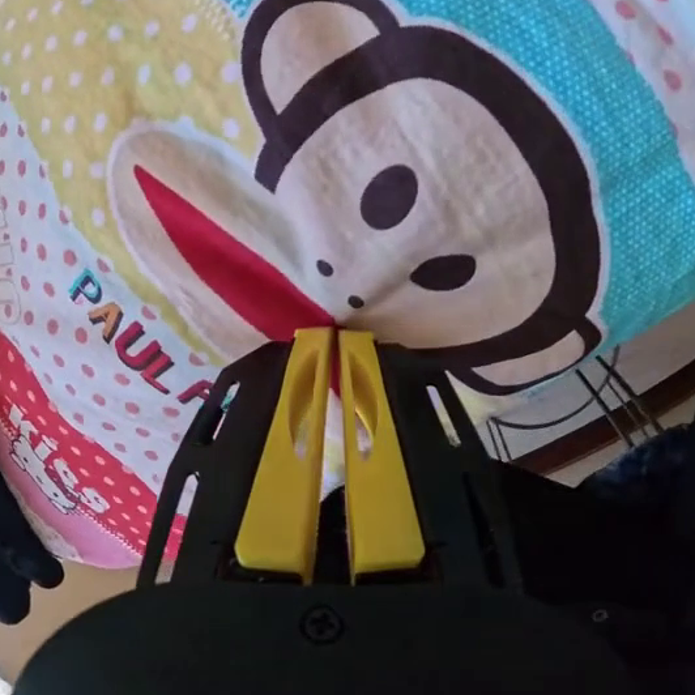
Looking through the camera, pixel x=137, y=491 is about 22.6 cm away.
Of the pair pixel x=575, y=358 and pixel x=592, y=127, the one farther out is pixel x=575, y=358.
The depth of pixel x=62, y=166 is 12.8 cm.
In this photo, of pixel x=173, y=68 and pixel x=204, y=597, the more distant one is pixel x=173, y=68.
